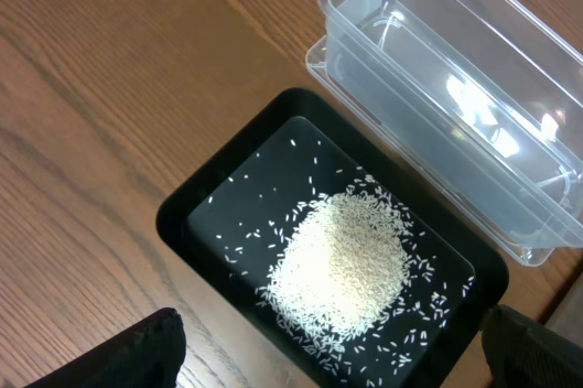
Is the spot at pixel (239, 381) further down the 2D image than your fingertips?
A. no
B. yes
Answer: B. yes
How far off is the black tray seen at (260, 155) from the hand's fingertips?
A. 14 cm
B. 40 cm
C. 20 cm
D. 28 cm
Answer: D. 28 cm
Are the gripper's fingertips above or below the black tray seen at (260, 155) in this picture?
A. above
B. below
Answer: B. below
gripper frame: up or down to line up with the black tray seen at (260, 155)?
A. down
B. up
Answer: A. down
